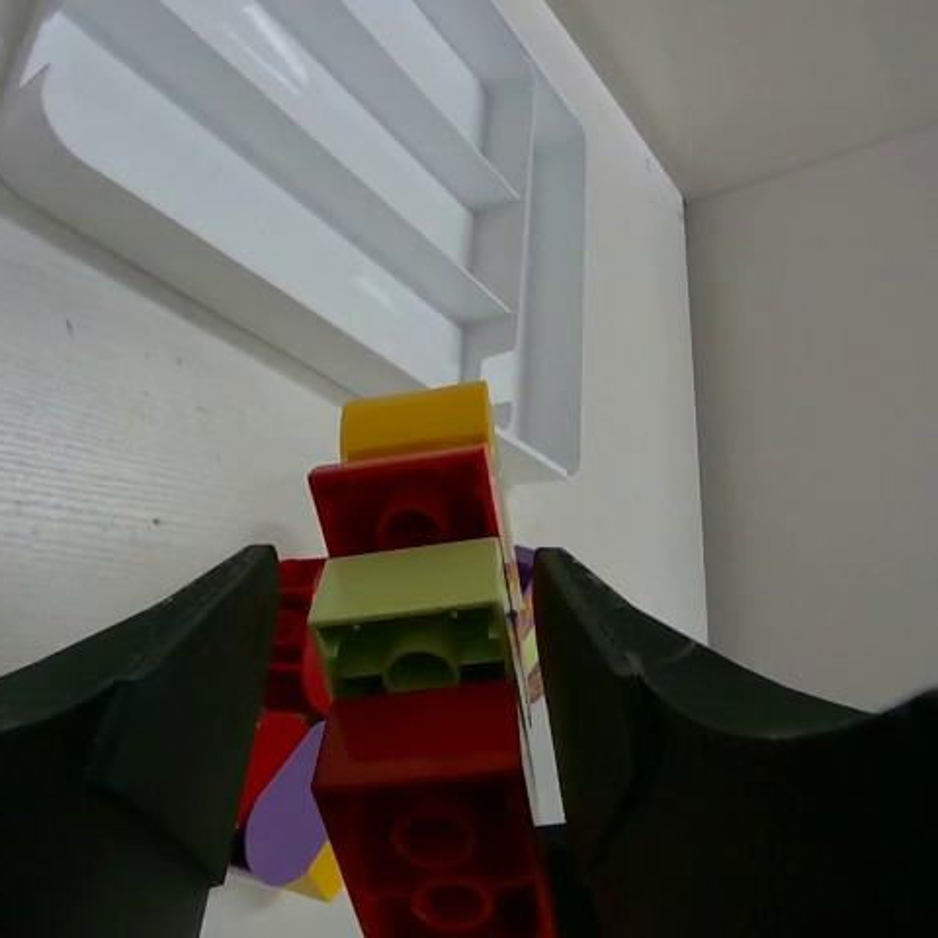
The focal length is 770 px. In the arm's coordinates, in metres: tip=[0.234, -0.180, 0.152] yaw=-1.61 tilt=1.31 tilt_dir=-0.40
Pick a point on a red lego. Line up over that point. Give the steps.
Red lego: at (423, 800)
Spot straight below the gripper: (415, 562)
Offset right in the picture ≈ -0.021 m
Offset up in the picture ≈ -0.040 m
Picture right, in the arm's axes = (cos(yaw), sin(yaw)) = (cos(-1.61), sin(-1.61)) = (-0.039, -0.999)
Picture up, in the arm's axes = (-sin(yaw), cos(yaw)) = (0.999, -0.039)
Move = offset right × picture right + offset up × picture up = -0.021 × (-0.039, -0.999) + (-0.040) × (0.999, -0.039) = (-0.039, 0.023) m
Goal = tip + move = (0.234, -0.180) + (-0.039, 0.023) = (0.195, -0.157) m
Length of the move = √((-0.039)² + 0.023²) = 0.045 m
Already lined up (within 0.02 m)? 0.045 ≥ 0.02, so no
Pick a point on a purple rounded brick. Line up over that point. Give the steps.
Purple rounded brick: at (288, 839)
Spot straight below the gripper: (415, 562)
Offset right in the picture ≈ 0.083 m, after correcting for the viewing angle (in raw pixels, the point is left of the landing spot)
Offset up in the picture ≈ -0.079 m
Picture right, in the arm's axes = (cos(yaw), sin(yaw)) = (cos(-1.61), sin(-1.61)) = (-0.039, -0.999)
Picture up, in the arm's axes = (-sin(yaw), cos(yaw)) = (0.999, -0.039)
Move = offset right × picture right + offset up × picture up = 0.083 × (-0.039, -0.999) + (-0.079) × (0.999, -0.039) = (-0.082, -0.080) m
Goal = tip + move = (0.234, -0.180) + (-0.082, -0.080) = (0.152, -0.260) m
Length of the move = √((-0.082)² + (-0.080)²) = 0.115 m
Already lined up (within 0.02 m)? 0.115 ≥ 0.02, so no
